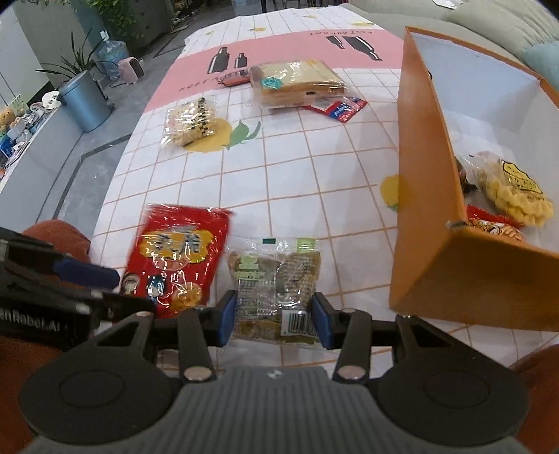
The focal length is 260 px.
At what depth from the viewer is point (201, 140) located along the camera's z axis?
12.12 inches

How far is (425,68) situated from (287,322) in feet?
0.620

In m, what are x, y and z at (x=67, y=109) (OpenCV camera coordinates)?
(-1.357, -0.828, 1.142)

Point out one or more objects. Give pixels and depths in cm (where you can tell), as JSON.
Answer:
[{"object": "clear cracker pack", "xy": [190, 122]}, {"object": "yellow puff bag", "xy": [514, 192]}, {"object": "bin", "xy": [86, 101], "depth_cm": 116.7}, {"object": "small red sachet", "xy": [339, 108], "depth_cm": 29.2}, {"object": "wrapped bread pack", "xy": [297, 82], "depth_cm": 27.5}, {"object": "orange box", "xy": [430, 196], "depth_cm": 12.0}]

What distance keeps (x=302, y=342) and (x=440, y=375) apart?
0.082 meters

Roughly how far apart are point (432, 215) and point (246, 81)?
1.248 ft

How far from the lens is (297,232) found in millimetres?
219

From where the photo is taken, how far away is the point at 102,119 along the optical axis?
4.360 feet

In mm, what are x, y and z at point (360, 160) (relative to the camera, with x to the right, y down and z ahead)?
(86, -77, 249)

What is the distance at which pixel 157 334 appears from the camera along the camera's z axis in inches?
3.10

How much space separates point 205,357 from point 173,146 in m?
0.318

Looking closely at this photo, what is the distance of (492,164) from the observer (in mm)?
175

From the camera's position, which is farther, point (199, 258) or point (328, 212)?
point (328, 212)

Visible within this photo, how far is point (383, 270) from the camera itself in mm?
190

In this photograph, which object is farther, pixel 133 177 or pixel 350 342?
pixel 133 177

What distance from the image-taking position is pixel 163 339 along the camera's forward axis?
7.9 cm

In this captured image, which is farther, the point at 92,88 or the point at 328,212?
the point at 92,88

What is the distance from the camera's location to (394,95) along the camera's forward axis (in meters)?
0.308
